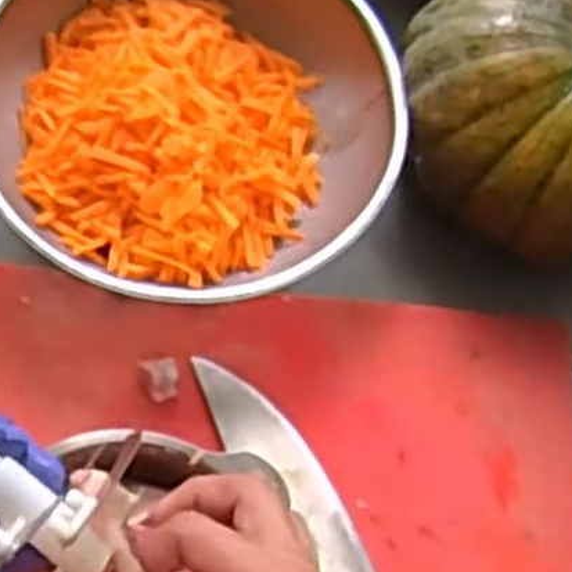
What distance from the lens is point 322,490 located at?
64.9cm

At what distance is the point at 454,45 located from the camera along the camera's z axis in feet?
2.201

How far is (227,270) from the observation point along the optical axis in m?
0.689

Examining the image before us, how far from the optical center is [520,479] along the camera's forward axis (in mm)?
676

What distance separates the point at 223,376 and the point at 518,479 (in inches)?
7.39

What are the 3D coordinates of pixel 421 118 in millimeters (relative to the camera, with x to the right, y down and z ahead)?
(82, -104, 682)

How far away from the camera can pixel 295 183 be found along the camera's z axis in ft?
2.368

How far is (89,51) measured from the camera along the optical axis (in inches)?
28.10

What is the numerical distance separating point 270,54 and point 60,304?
0.237 m

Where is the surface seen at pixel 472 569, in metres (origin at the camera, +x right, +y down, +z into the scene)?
(0.107, 0.166, 0.653)

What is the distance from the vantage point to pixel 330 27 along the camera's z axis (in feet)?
2.482

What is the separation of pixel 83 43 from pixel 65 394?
0.247 metres

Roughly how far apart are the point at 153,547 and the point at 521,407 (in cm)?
31.8

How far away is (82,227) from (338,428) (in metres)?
0.204

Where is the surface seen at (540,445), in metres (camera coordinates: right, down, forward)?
(0.153, 0.097, 0.685)

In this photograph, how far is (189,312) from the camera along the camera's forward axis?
0.671m

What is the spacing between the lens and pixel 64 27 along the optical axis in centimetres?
72.8

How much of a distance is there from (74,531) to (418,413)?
0.328 meters
